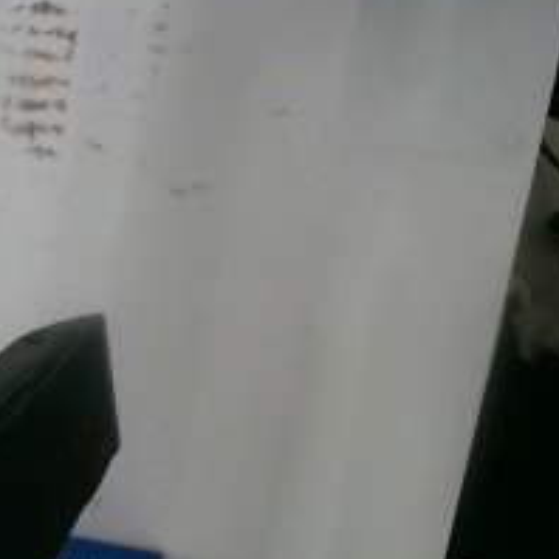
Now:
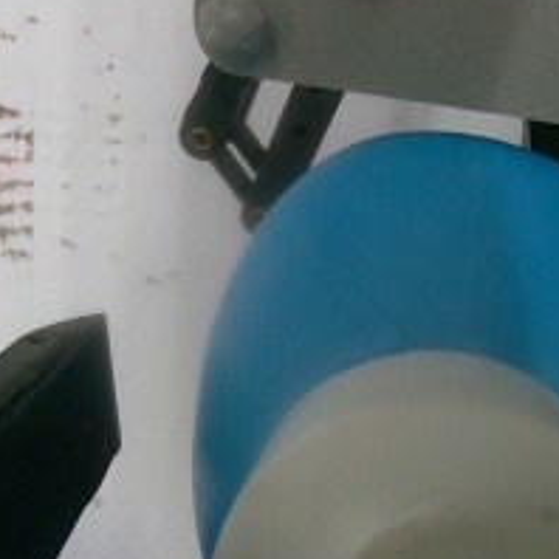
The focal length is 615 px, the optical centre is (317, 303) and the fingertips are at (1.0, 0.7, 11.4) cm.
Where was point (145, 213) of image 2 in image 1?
[180, 124]
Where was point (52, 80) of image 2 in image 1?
out of view
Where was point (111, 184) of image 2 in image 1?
[149, 91]
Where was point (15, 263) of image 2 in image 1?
[40, 161]
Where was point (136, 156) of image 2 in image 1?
[177, 66]
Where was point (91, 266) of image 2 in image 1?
[118, 172]
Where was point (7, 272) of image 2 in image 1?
[30, 169]
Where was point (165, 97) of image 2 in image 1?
[212, 12]
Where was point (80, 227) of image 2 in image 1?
[112, 131]
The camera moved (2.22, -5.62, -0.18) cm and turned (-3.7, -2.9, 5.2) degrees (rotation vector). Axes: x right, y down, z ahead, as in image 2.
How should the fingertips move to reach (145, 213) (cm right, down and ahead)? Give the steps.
Same point in image 1: (180, 124)
Lens distortion: small
With the camera's turn undone = (180, 124) rotated by (3.7, 2.9, -5.2) degrees = (192, 94)
Parallax in y = 94 - 213 = -119 px
Pixels from centre = 94 - 303 = -209 px
Depth = (focal length * move down - pixels from centre * move ahead) / parallax = (615 * (-5.62) - (-209) * (-0.18)) / (-119) = (-3456.3 - 37.62) / (-119) = -3493.92 / (-119) = 29.4 cm
Right of the camera = (x - centre x) * depth / focal length = (145 - 317) * 29.4 / 615 = -8.2 cm
Down from the camera = (y - centre y) * depth / focal length = (213 - 303) * 29.4 / 615 = -4.3 cm
Offset = (right, down, depth) - fingertips = (-8.2, -4.3, 29.4) - (1.0, 0.7, 11.4) = (-9.2, -5.0, 18.0) cm
If I closed now, would that point be between the fingertips? no
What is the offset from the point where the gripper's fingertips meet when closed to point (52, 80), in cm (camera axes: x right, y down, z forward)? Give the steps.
Same point in image 1: out of view, so can't triangulate
Depth ~ 28.3 cm
Right of the camera ~ -12.3 cm
Down from the camera ~ -10.4 cm
Offset = (right, down, depth) - fingertips = (-12.3, -10.4, 28.3) - (1.0, 0.7, 11.4) = (-13.3, -11.1, 16.9) cm
If I closed now, would that point be between the fingertips? no
